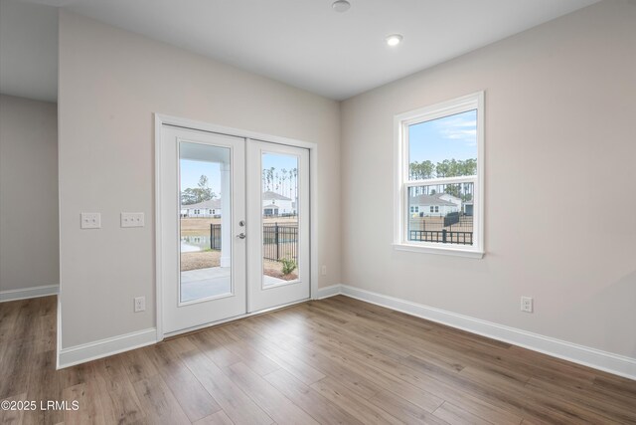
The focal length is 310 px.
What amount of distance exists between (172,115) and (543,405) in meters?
3.68

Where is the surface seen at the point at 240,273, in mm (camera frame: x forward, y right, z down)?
(3529, -876, 690)

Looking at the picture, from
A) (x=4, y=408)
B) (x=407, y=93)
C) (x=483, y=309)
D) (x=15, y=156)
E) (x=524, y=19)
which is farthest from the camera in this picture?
(x=15, y=156)

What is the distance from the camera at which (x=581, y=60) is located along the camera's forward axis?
8.09 ft

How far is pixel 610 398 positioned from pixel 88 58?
14.9 ft

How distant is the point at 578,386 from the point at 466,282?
3.82ft

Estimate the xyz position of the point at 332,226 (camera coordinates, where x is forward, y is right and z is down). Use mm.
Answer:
(4477, 208, 201)

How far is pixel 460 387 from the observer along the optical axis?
2145mm

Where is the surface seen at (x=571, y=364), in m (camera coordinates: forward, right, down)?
(2.44, 2.00, 1.20)

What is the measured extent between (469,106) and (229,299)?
128 inches

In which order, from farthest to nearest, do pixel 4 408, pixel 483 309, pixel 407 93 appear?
pixel 407 93, pixel 483 309, pixel 4 408

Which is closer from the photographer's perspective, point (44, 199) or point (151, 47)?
point (151, 47)

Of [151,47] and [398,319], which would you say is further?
[398,319]

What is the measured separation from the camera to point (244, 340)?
9.57ft

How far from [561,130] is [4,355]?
5.05m

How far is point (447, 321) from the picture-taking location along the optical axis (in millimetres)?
3303

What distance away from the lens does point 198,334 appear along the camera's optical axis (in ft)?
10.0

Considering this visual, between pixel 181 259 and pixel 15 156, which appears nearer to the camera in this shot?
pixel 181 259

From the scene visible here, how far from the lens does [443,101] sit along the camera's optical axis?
10.9 ft

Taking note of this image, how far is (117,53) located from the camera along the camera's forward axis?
2.69 metres

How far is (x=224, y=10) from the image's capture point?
2.46 m

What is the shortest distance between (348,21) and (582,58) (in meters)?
1.89

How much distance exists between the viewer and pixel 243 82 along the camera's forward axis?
351 cm
